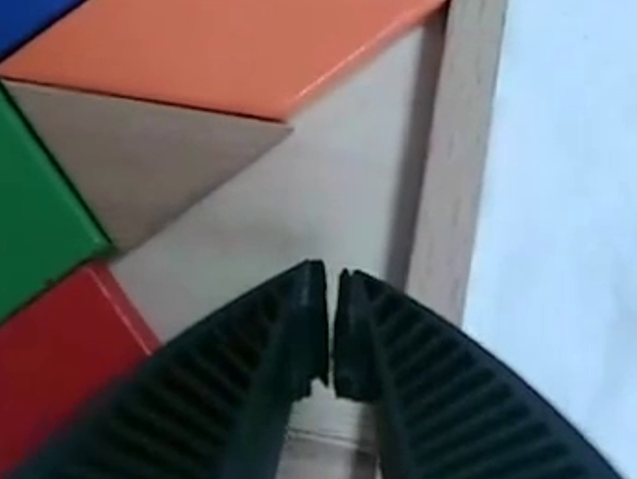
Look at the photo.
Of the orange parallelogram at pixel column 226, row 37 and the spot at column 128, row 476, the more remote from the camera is the orange parallelogram at pixel column 226, row 37.
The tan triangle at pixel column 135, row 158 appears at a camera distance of 0.146 meters.
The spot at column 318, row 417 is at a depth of 0.143 meters.
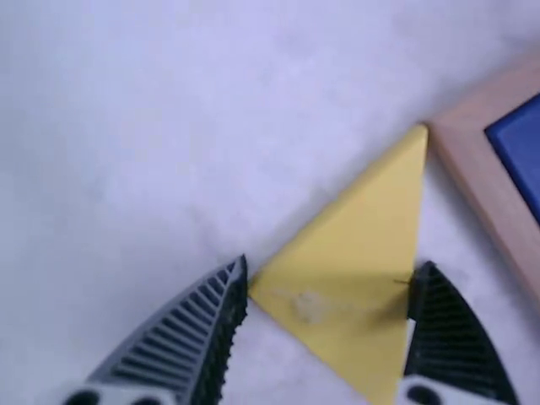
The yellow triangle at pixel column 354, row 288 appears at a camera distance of 0.119 meters.
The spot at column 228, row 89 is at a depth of 0.108 meters.
